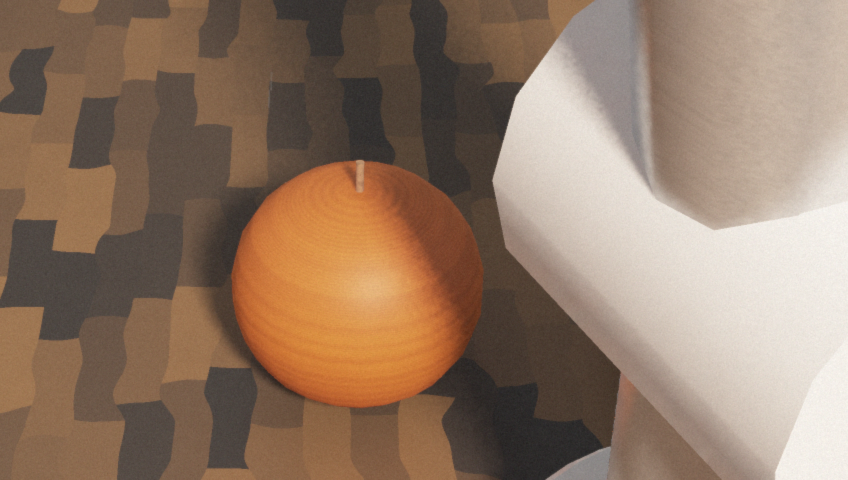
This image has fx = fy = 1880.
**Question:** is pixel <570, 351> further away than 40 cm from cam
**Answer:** Yes

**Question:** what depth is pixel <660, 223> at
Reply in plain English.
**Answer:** The z-distance from the camera to pixel <660, 223> is 38.5 cm.

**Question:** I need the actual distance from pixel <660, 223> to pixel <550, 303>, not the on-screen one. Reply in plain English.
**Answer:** The distance of pixel <660, 223> from pixel <550, 303> is about 25.1 cm.

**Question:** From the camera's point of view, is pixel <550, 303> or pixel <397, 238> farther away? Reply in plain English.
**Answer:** Between pixel <397, 238> and pixel <550, 303>, the more distant from the lens is pixel <550, 303>.

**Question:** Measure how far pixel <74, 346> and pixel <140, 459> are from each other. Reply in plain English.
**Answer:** Pixel <140, 459> lies at a distance from pixel <74, 346> of about 5.8 cm.

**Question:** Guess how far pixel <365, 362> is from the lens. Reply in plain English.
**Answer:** Relative to the camera, pixel <365, 362> sits at a depth of 55.1 cm.

